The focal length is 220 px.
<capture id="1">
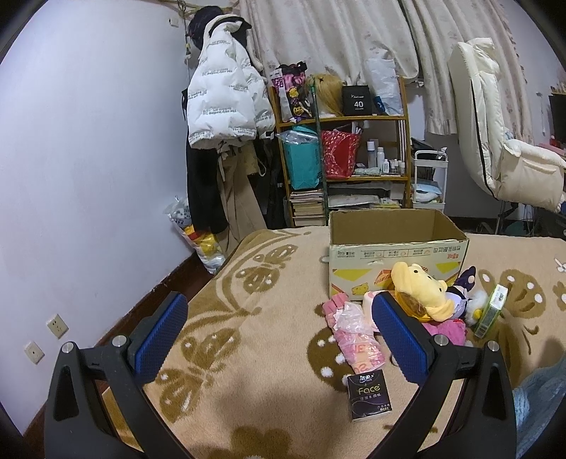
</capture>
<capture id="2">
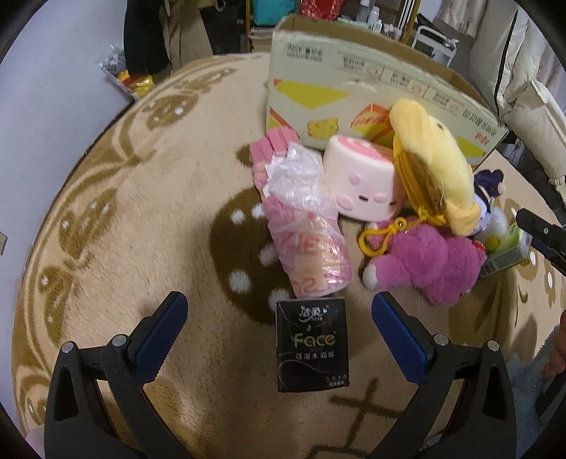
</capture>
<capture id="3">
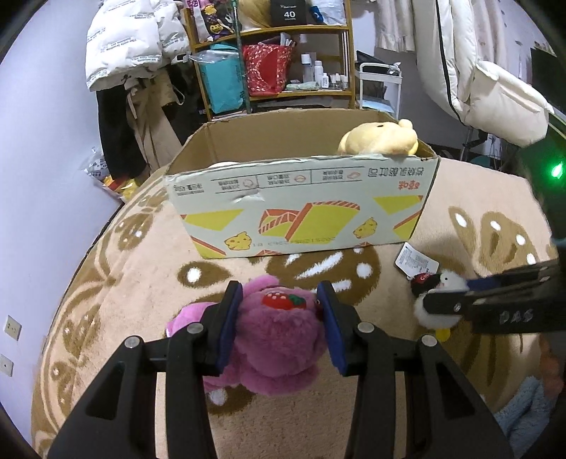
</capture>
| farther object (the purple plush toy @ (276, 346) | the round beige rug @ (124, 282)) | The round beige rug |
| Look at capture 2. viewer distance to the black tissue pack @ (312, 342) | 124 millimetres |
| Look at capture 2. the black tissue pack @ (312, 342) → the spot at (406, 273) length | 85 millimetres |
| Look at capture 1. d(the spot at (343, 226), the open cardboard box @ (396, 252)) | 161 millimetres |
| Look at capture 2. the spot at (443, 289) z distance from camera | 135 millimetres |
